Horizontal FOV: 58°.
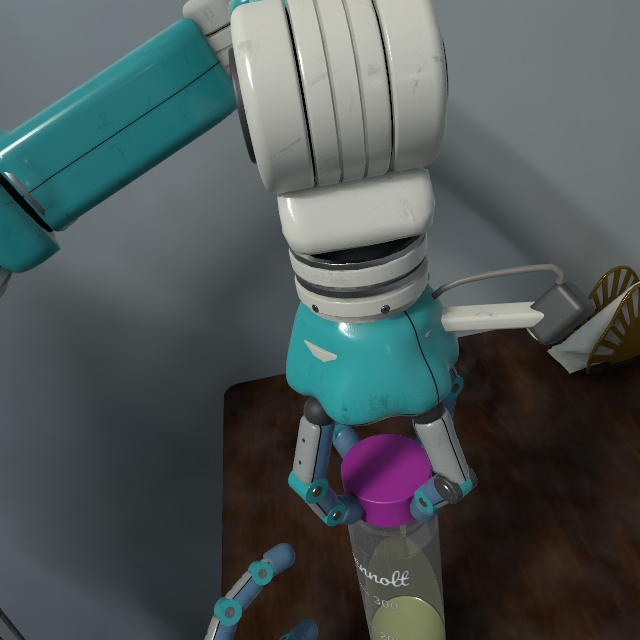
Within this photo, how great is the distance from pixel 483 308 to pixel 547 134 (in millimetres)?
542

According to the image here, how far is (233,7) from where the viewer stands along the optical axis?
377 mm

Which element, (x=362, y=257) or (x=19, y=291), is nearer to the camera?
(x=362, y=257)

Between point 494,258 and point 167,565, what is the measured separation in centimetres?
79.8

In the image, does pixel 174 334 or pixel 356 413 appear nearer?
pixel 356 413

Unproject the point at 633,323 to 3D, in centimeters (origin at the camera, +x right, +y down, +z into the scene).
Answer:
(37.3, 0.4, 69.0)

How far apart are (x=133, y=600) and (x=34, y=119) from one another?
989mm

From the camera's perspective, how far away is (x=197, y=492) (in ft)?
3.204

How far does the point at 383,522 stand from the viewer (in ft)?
1.057

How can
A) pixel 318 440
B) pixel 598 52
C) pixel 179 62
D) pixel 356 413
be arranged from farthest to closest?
pixel 598 52
pixel 179 62
pixel 318 440
pixel 356 413

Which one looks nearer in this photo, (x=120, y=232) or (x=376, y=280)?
(x=376, y=280)

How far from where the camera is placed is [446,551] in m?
0.546

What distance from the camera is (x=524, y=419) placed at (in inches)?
26.23

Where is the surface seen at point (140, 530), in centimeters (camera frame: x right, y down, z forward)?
(-31.3, 36.7, 100.9)

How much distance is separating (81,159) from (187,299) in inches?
14.07

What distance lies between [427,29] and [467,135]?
21.80 inches

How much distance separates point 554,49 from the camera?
0.661 meters

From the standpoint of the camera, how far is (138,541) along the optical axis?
1024 mm

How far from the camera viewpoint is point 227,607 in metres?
0.348

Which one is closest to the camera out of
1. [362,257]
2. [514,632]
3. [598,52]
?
[362,257]

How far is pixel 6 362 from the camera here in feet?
2.593

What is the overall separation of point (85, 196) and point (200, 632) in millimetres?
1067

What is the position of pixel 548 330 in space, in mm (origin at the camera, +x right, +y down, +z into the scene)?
(101, 5, 255)
